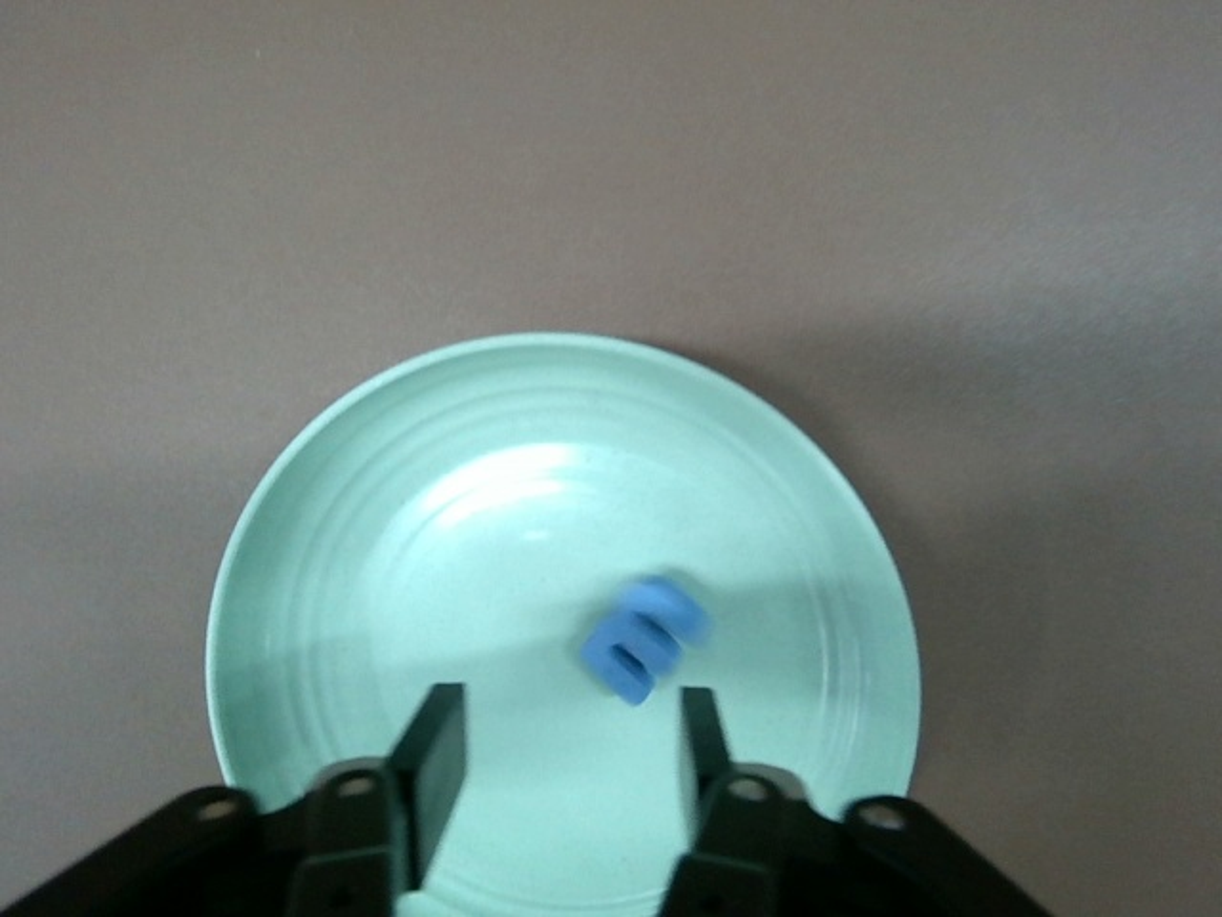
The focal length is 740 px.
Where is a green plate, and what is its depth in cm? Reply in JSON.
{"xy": [447, 530], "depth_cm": 22.2}
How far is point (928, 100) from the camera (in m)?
0.21
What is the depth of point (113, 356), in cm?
23.3
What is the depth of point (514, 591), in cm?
22.3
